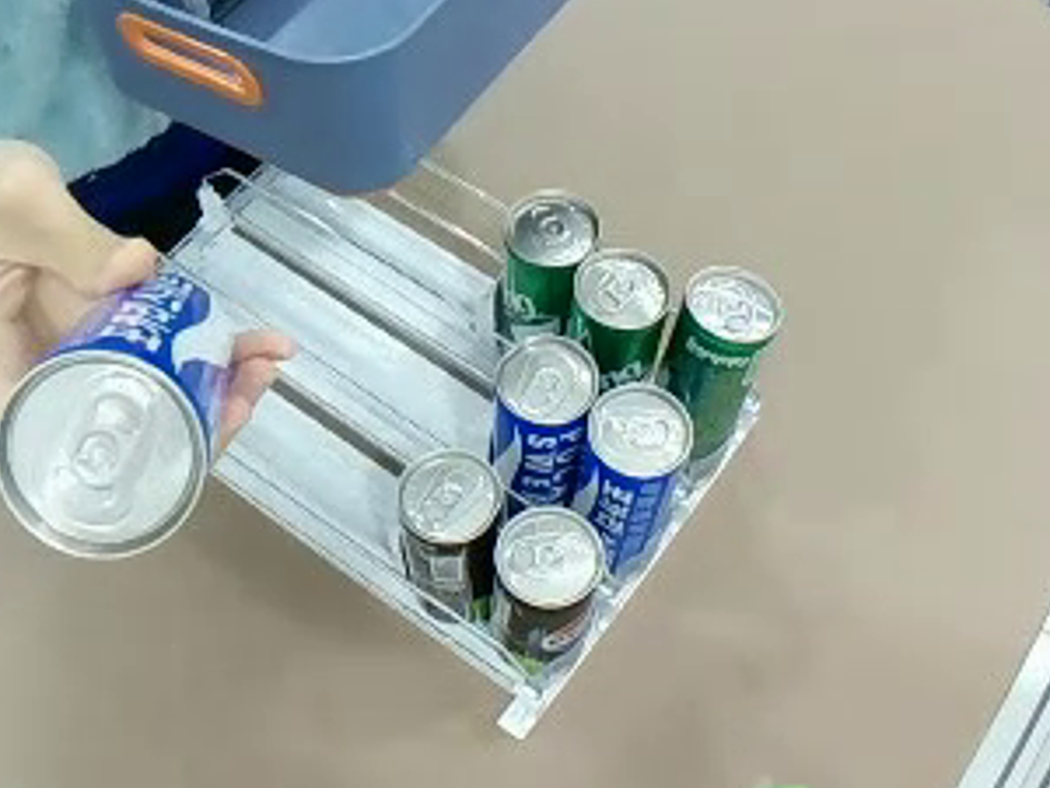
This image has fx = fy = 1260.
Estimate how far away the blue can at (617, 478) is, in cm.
60.9
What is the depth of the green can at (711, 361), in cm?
66.6
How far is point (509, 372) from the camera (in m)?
0.621
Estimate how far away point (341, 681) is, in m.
0.695
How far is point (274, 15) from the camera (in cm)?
62.0
